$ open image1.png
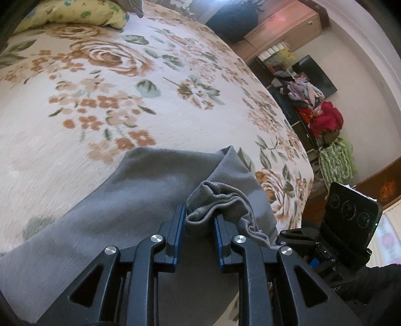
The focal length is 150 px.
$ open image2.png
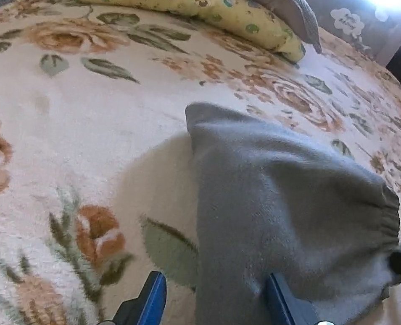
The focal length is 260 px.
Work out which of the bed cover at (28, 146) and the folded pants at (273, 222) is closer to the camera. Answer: folded pants
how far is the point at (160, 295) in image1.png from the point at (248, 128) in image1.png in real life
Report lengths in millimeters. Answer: 392
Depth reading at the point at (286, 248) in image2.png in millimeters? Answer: 121
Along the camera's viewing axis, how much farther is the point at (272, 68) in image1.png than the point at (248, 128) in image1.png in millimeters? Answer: 1192
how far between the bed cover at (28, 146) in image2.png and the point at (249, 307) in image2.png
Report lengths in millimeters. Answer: 191
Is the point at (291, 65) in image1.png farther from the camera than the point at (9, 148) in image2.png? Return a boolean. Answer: True
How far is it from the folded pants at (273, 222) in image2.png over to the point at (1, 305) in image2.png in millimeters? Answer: 154
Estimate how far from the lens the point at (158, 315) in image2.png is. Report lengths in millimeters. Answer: 92
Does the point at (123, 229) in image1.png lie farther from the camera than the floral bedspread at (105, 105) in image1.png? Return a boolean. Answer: False
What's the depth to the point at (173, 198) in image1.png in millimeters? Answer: 141
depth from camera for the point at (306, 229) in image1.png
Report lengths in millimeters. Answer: 166
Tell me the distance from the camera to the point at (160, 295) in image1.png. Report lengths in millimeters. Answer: 95
